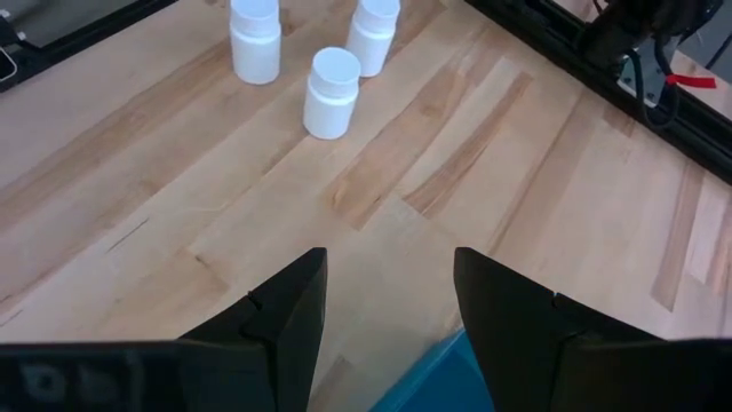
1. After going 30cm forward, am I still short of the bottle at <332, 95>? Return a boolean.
False
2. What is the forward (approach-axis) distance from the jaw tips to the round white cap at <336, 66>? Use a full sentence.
Along the tool axis, the round white cap at <336, 66> sits beyond the tool tip by 19.5cm.
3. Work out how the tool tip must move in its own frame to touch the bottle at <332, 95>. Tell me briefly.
Go 3.4cm to the left, 3.4cm up and 19.4cm forward.
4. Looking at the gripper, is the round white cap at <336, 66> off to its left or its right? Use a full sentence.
To bring the tool in line with the round white cap at <336, 66>, nudge it left.
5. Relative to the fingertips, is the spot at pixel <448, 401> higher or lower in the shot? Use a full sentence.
In the shot, the spot at pixel <448, 401> appears lower than the fingertips.
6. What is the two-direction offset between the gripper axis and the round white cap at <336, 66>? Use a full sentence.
It's 3.0cm to the left and 5.4cm up in the gripper's frame.
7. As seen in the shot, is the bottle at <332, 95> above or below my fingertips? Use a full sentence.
The bottle at <332, 95> appears above the fingertips in the shot.
